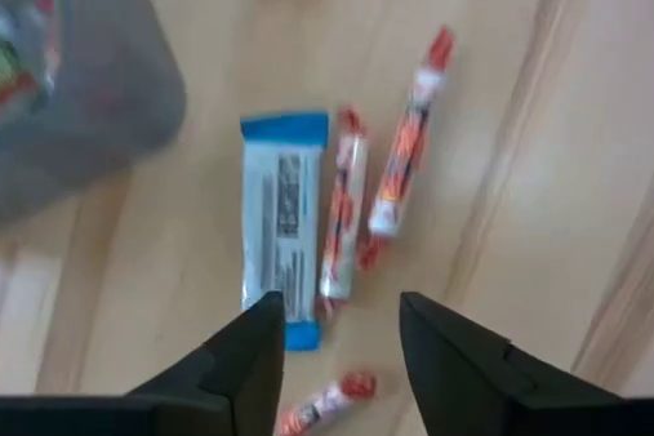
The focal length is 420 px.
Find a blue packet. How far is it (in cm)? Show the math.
Position in the image: (281, 245)
Endpoints: (243, 230), (317, 230)
Span in pixels = 317 - 243 = 74 px
True span ≈ 2.9 cm
Distance = focal length × true span / span in pixels = 420 × 2.9 / 74 = 16.5 cm
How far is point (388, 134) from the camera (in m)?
0.163
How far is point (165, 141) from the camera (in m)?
0.174
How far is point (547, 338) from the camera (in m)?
0.160
